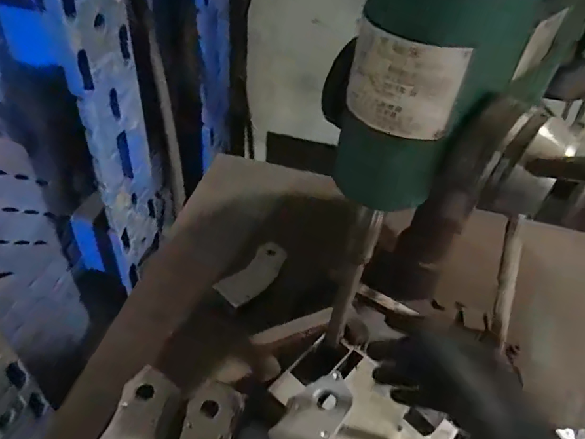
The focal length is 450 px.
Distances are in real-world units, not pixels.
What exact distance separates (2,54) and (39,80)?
0.069 m

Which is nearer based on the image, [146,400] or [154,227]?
[146,400]

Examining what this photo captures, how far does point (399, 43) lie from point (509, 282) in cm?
21.0

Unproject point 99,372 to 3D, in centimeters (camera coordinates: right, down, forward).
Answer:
(-28.1, 22.3, 65.9)

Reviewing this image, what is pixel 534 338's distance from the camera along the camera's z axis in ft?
2.326

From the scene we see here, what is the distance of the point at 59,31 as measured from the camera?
652mm

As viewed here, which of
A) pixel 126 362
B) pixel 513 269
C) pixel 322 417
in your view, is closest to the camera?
pixel 513 269

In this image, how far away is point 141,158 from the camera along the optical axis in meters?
0.908

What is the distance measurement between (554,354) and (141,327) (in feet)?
2.113

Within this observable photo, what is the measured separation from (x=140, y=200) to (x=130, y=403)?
490 mm

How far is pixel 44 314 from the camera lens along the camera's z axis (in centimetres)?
97.5

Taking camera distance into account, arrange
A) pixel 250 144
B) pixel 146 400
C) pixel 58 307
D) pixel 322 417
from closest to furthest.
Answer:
1. pixel 322 417
2. pixel 146 400
3. pixel 58 307
4. pixel 250 144

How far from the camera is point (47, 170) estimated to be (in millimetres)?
823

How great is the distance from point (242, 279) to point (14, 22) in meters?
0.525

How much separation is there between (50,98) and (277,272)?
492mm

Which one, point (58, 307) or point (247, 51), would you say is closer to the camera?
point (58, 307)

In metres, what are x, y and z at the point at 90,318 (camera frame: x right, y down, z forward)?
(-0.488, 0.239, 1.090)

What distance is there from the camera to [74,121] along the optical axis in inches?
32.85

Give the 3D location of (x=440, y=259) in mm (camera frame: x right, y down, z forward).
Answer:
(210, 57, 642)

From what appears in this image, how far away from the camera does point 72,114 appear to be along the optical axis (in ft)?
2.701

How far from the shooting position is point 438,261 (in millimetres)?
644

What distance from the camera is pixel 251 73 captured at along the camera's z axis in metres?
1.414

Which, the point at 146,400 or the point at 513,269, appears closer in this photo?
the point at 513,269
